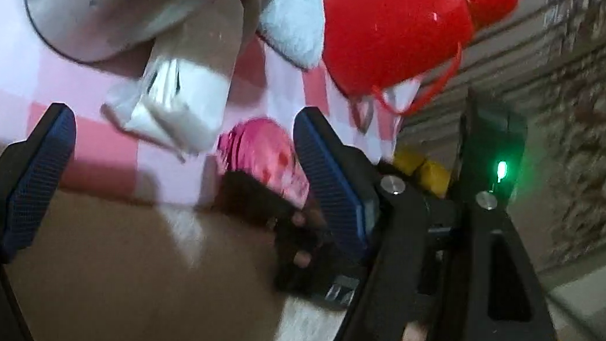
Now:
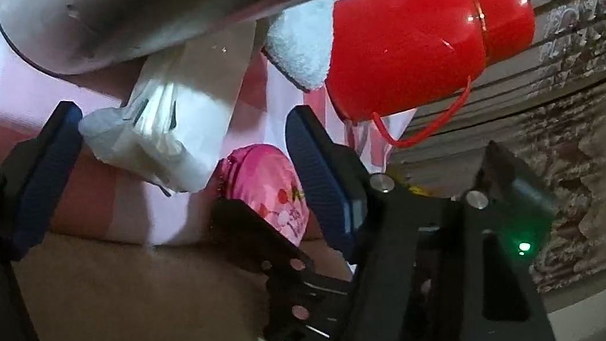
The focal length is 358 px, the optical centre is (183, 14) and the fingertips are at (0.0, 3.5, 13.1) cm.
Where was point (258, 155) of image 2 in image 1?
[259, 125]
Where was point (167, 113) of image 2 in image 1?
[173, 82]
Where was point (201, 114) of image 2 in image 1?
[202, 82]
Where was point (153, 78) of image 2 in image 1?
[160, 55]
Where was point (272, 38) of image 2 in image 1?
[265, 22]
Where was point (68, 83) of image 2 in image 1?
[93, 69]
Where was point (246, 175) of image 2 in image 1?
[248, 144]
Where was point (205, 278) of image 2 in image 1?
[219, 235]
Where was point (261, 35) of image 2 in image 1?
[252, 18]
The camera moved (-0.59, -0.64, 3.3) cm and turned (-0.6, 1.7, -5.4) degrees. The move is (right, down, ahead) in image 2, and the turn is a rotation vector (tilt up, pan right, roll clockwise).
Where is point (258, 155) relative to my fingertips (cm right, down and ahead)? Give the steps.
Same point in image 1: (259, 125)
Lens distortion: too large to triangulate
Depth by eye ≈ 18.7 cm
Right of the camera ≈ 4.2 cm
Down from the camera ≈ 7.9 cm
From the fingertips = (right, down, depth) - fingertips = (4.2, 7.9, 18.7) - (0.0, 3.5, 13.1) = (4.2, 4.4, 5.6) cm
Between the fingers? no
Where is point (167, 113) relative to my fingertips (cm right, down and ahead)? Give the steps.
Same point in image 1: (173, 82)
Lens distortion: small
Without the rotation = (173, 82) rotated by (0.6, -1.7, 5.4) degrees = (156, 76)
Shift in y = 76 - 113 = -37 px
Pixels from centre = 76 - 14 = 62 px
Depth = (focal length · move down - pixels from centre · move ahead) / shift = (358 · (-0.64) - 62 · 3.3) / (-37) = (-229.12 - 204.6) / (-37) = -433.72 / (-37) = 11.7 cm
Right of the camera = (x - centre x) · depth / focal length = (167 - 183) · 11.7 / 358 = -0.5 cm
Down from the camera = (y - centre y) · depth / focal length = (113 - 14) · 11.7 / 358 = 3.2 cm
From the fingertips = (right, down, depth) - fingertips = (-0.5, 3.2, 11.7) - (0.0, 3.5, 13.1) = (-0.5, -0.3, -1.4) cm
Between the fingers? yes
